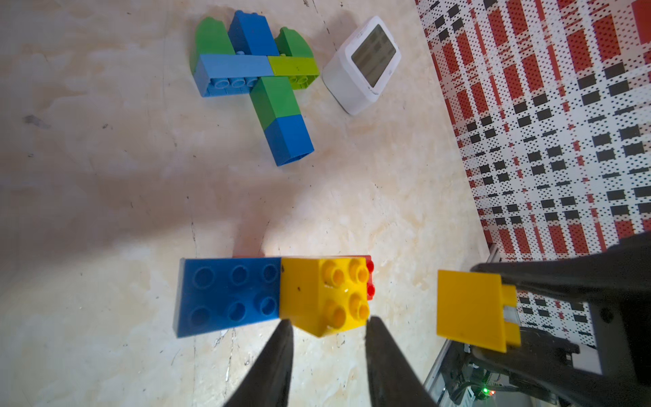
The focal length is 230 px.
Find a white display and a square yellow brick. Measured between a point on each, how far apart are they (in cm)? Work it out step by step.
White display: at (360, 68), depth ≈ 29.3 cm
Square yellow brick: at (324, 304), depth ≈ 10.2 cm
Gap across the image ≈ 20.7 cm
Depth gap = 29.3 - 10.2 = 19.1 cm
Total distance = sqrt(gap across the image^2 + depth gap^2) = sqrt(20.7^2 + 19.1^2) = 28.2 cm
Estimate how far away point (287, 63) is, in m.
0.240
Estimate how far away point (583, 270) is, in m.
0.101
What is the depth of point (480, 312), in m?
0.109
